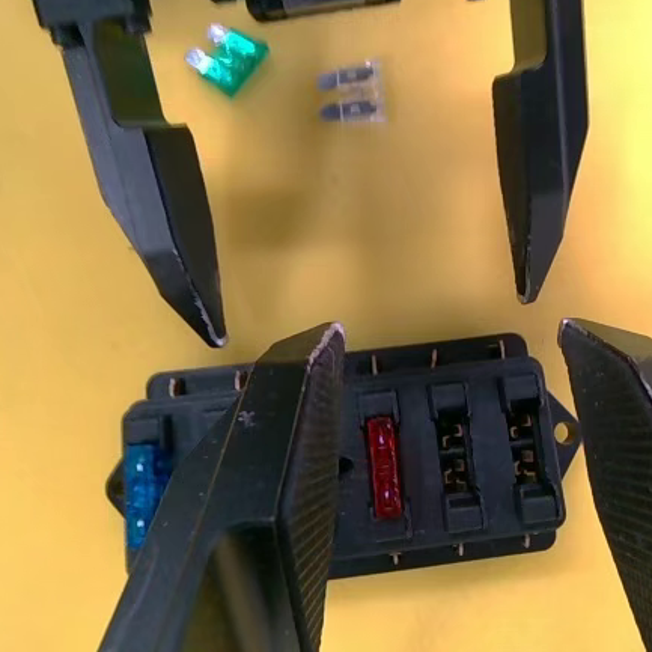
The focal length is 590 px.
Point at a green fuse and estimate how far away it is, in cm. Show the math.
Pixel: (238, 56)
Edges: (208, 78), (243, 35)
Size in pixels = sqrt((243 - 208)^2 + (78 - 35)^2) = 55 px
True size: about 1.5 cm
Distance = focal length * true size / size in pixels = 590 * 1.5 / 55 = 16.1 cm
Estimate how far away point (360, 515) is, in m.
0.13
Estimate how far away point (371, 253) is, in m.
0.16
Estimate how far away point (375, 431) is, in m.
0.13
